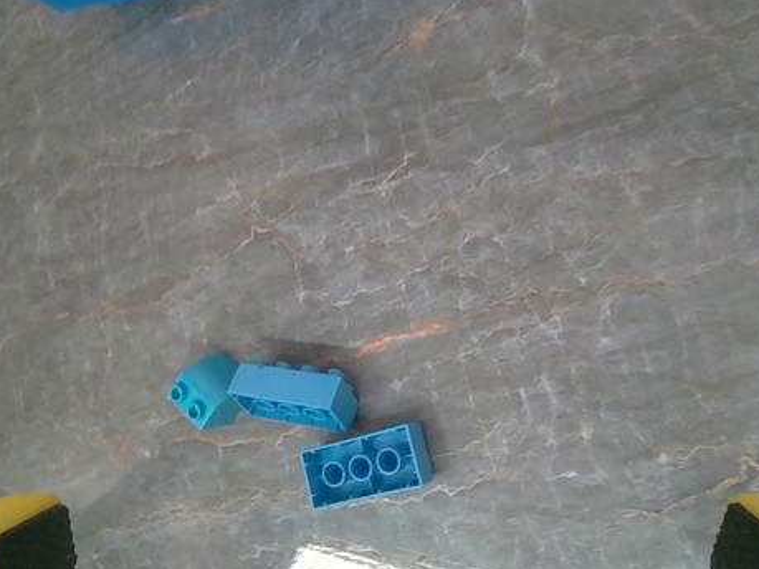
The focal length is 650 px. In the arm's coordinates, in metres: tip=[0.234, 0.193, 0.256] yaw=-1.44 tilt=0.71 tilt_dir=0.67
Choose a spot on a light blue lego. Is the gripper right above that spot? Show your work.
Light blue lego: at (381, 463)
Going straight down, the gripper lands at: (593, 417)
Gap right in the picture ≈ -0.103 m
Gap up in the picture ≈ -0.024 m
Picture right, in the arm's axes = (cos(yaw), sin(yaw)) = (cos(-1.44), sin(-1.44)) = (0.130, -0.991)
Picture up, in the arm's axes = (-sin(yaw), cos(yaw)) = (0.991, 0.130)
Move = gap right * picture right + gap up * picture up = -0.103 * (0.130, -0.991) + (-0.024) * (0.991, 0.130) = (-0.037, 0.099) m
New position = tip + move = (0.234, 0.193) + (-0.037, 0.099) = (0.197, 0.292) m
Distance to move = sqrt((-0.037)^2 + 0.099^2) = 0.106 m
Lined up (within 0.02 m)? 0.106 >= 0.02, so no
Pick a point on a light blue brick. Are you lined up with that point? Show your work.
Light blue brick: at (197, 394)
Going straight down, the gripper lands at: (593, 417)
Gap right in the picture ≈ -0.212 m
Gap up in the picture ≈ 0.010 m
Picture right, in the arm's axes = (cos(yaw), sin(yaw)) = (cos(-1.44), sin(-1.44)) = (0.130, -0.991)
Picture up, in the arm's axes = (-sin(yaw), cos(yaw)) = (0.991, 0.130)
Move = gap right * picture right + gap up * picture up = -0.212 * (0.130, -0.991) + 0.010 * (0.991, 0.130) = (-0.018, 0.211) m
New position = tip + move = (0.234, 0.193) + (-0.018, 0.211) = (0.216, 0.404) m
Distance to move = sqrt((-0.018)^2 + 0.211^2) = 0.212 m
Lined up (within 0.02 m)? 0.212 >= 0.02, so no
